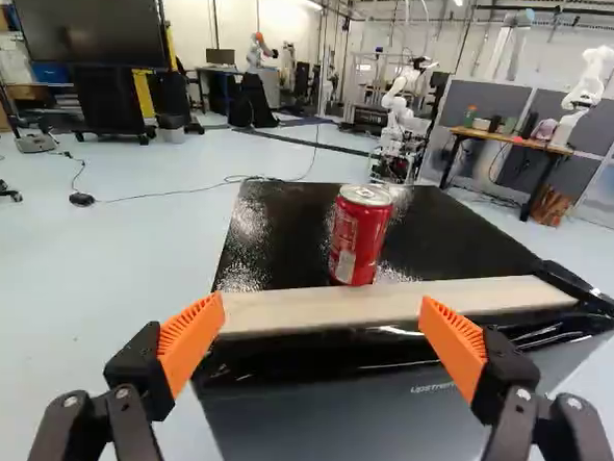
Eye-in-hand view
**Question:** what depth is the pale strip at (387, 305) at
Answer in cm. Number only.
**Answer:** 26.9

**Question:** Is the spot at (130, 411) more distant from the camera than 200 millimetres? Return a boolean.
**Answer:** false

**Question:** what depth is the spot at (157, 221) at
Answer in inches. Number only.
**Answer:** 76.7

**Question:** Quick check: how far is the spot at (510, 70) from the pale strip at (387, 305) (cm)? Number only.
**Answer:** 417.7

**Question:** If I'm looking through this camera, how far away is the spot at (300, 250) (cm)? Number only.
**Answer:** 37.2

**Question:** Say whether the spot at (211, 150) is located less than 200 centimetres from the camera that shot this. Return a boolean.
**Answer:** false

